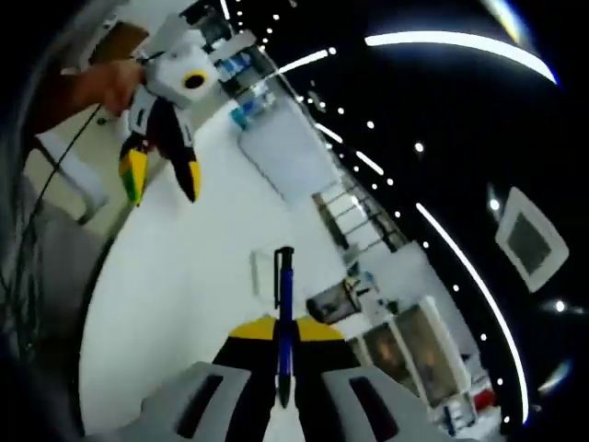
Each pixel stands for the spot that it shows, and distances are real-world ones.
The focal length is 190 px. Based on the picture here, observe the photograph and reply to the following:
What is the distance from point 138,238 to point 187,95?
167 mm

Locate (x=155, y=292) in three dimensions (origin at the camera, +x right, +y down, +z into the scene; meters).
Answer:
(-0.119, 0.057, 0.136)

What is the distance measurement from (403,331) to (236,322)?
29.8cm

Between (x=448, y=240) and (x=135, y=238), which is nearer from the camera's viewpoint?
(x=135, y=238)

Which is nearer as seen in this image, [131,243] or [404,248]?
[131,243]

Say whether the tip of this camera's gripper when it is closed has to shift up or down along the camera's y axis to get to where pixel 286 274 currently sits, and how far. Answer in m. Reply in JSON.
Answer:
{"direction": "up", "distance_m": 0.027}

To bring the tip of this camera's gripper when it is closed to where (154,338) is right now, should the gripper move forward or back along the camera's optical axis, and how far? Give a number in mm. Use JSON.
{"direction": "back", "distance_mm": 19}

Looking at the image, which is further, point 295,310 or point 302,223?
point 302,223

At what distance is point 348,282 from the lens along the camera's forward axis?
1.293 feet

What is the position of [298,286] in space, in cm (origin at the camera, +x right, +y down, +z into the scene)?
(2.1, 13.2, 42.2)

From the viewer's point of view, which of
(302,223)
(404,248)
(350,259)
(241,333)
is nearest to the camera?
(241,333)

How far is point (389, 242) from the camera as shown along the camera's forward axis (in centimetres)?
522.9

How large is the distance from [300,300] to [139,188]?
1.156 feet

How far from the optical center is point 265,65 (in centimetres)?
451.0

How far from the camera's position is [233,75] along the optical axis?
15.113ft

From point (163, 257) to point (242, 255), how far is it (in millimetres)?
147

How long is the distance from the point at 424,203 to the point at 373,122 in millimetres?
2091

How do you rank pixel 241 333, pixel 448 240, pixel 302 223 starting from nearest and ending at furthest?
pixel 241 333
pixel 302 223
pixel 448 240

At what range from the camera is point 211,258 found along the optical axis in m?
0.233

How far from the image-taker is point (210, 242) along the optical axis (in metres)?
0.248

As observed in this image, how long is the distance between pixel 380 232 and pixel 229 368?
6.048 meters

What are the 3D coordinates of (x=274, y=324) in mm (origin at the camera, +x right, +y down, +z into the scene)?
(-8, 53, 98)

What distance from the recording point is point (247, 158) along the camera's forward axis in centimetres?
65.8

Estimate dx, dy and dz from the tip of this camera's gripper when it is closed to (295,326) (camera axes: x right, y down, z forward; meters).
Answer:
(-0.008, 0.000, -0.029)

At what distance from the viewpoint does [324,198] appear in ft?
20.861

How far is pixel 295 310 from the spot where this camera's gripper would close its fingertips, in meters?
0.238

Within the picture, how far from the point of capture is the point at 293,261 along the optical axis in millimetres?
484
